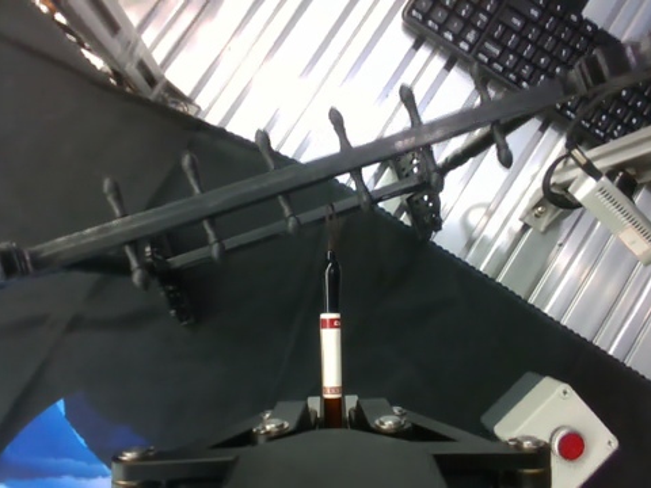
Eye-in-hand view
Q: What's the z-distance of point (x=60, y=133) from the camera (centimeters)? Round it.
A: 61 cm.
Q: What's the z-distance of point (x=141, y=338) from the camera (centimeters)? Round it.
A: 60 cm.
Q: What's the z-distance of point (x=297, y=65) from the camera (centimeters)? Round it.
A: 64 cm.
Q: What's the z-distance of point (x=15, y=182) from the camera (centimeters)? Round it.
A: 60 cm.
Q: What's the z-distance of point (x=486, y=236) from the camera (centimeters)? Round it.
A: 64 cm.
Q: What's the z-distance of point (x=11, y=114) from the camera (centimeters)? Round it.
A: 61 cm.
